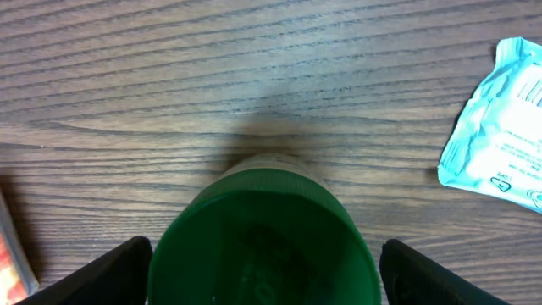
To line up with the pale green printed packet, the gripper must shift right.
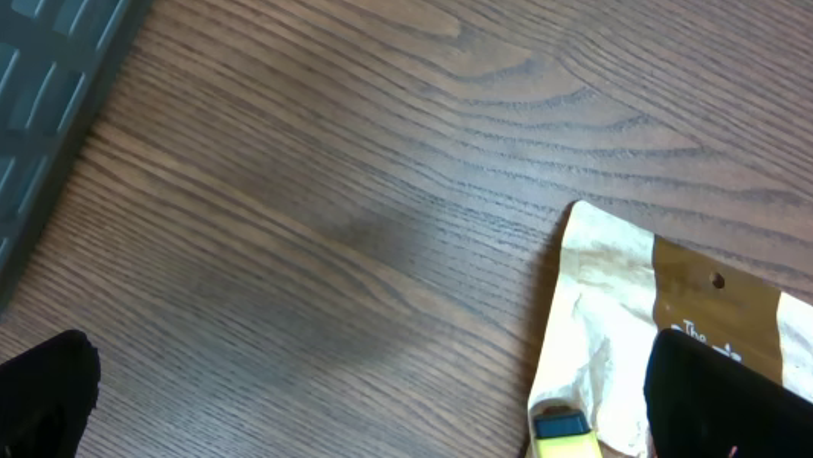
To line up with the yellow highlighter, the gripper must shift right.
